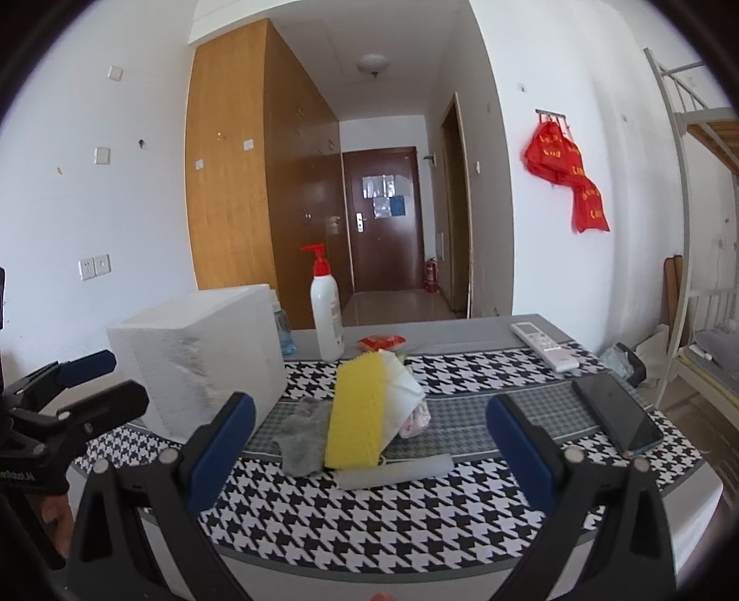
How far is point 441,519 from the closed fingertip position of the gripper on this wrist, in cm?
15.5

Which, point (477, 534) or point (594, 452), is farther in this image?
point (594, 452)

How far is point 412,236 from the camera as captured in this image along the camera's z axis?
12.437 feet

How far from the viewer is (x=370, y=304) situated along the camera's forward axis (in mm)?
3476

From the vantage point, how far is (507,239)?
52.13 inches

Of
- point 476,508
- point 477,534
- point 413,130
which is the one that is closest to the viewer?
point 477,534

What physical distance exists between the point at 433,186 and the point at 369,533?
382.8cm

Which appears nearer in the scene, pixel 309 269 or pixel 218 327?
pixel 218 327

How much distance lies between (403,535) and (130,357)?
0.331 metres

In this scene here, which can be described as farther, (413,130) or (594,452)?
(413,130)

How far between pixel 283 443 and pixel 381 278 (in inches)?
149.47

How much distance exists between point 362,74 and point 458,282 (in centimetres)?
239.7

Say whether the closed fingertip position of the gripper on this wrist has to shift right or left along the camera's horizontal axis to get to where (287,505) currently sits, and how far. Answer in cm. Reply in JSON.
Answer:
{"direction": "left", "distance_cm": 7.6}

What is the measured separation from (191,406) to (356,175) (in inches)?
153.52

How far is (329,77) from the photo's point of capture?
2054 millimetres

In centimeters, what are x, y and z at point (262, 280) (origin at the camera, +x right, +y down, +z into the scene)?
(-61.5, -19.6, 152.3)

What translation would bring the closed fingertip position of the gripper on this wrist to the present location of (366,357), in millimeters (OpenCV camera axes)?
(-5, 6, 148)

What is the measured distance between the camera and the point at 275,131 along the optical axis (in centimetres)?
139.5

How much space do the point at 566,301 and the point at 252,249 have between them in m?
1.778

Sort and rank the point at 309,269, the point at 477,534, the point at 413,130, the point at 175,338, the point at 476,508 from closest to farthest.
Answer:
the point at 477,534
the point at 476,508
the point at 175,338
the point at 309,269
the point at 413,130

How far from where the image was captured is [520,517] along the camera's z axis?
16.6cm

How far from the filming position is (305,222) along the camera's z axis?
6.606ft

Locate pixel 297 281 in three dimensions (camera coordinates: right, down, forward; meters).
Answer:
(-0.486, -0.223, 1.836)

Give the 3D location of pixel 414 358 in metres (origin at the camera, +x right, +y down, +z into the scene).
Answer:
(0.075, 0.074, 0.470)

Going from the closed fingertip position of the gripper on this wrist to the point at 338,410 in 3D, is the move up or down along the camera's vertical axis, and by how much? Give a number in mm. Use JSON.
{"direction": "down", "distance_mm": 59}

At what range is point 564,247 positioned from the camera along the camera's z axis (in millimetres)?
1209

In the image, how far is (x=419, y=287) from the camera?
4.007 metres
